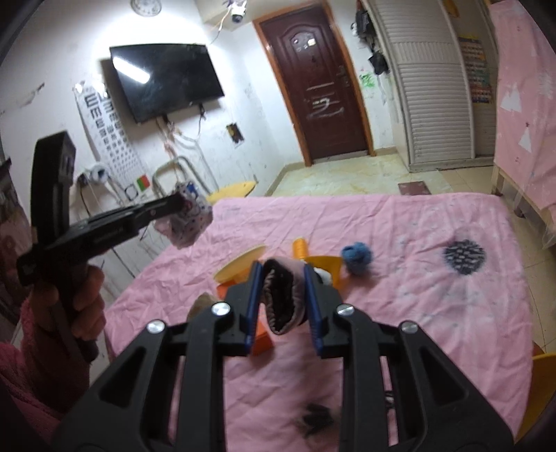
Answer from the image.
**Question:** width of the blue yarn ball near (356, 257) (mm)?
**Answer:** 31

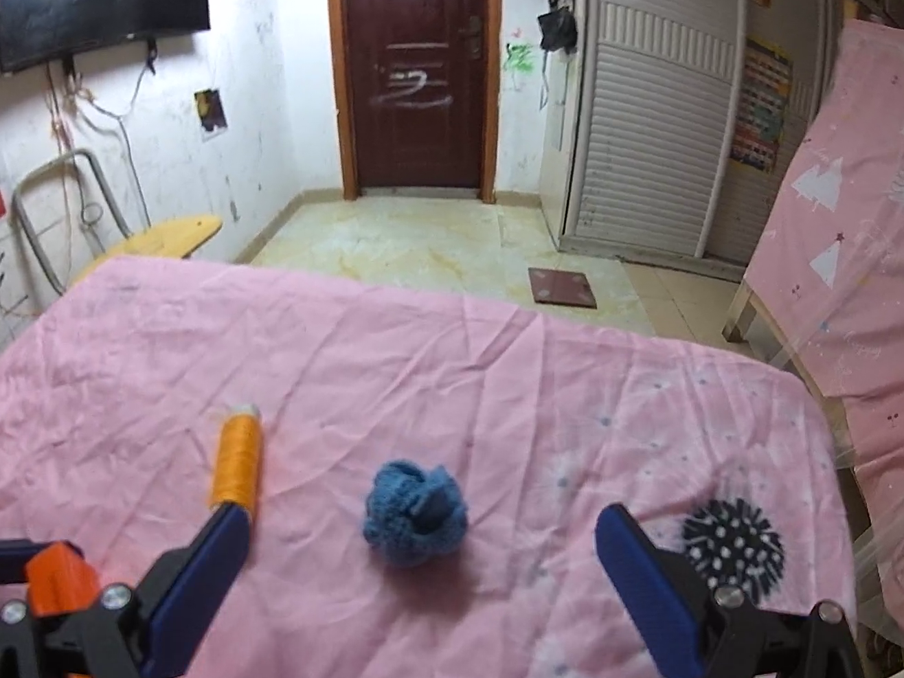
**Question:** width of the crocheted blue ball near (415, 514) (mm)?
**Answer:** 31

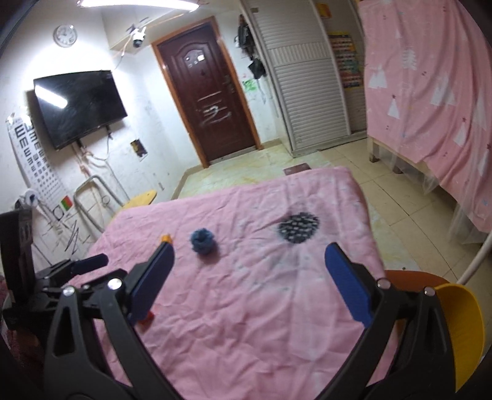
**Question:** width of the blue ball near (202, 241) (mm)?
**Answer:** 31

